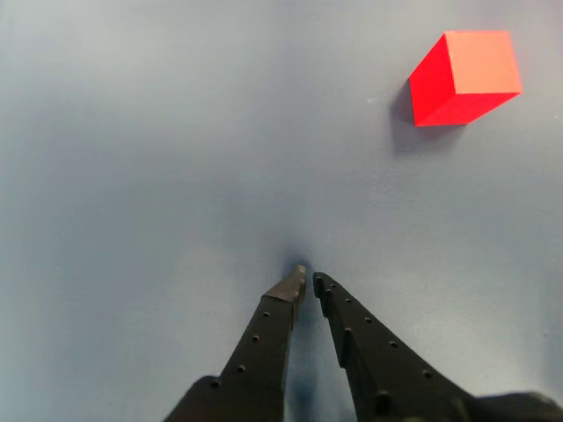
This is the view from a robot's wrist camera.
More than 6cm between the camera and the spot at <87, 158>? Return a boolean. true
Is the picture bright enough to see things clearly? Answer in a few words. Yes, it's well lit.
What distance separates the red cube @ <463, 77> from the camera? 9.8cm
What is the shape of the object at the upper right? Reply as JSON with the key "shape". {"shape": "cube"}
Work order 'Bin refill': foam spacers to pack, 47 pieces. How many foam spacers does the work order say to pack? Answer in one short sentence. The work order says to pack 47 pieces.
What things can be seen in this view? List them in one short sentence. A red block, a plain grey surface and the two dark fingers of a gripper are in view.
